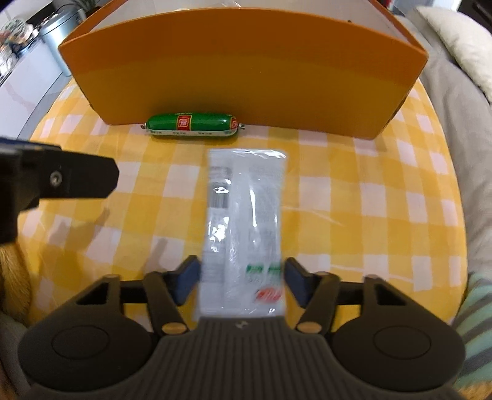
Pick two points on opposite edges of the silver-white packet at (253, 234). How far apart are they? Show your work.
Real span ≈ 4.9 cm
Edge pixels: (205, 234), (280, 234)
Apparent span = 280 − 205 = 75 px
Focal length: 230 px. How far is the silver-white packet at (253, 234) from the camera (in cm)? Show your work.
Depth = focal length × real span ÷ apparent span = 230 × 4.9 ÷ 75 = 15.0 cm
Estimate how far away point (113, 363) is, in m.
0.039
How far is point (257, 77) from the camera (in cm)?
15.5
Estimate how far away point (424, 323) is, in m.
0.047
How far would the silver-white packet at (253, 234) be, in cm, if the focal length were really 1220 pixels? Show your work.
Depth = focal length × real span ÷ apparent span = 1220 × 4.9 ÷ 75 = 79.7 cm
